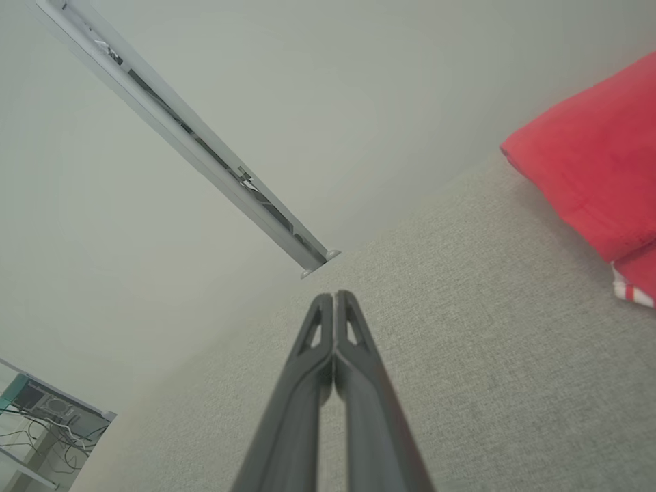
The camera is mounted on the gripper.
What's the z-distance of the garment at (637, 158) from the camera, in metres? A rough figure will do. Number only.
0.18
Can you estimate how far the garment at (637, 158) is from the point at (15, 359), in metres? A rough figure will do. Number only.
1.49
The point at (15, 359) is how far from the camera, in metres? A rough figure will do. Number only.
1.02
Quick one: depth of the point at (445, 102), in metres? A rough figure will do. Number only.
0.60
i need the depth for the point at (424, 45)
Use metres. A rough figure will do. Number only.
0.56
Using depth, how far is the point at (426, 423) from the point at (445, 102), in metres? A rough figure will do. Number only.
0.57
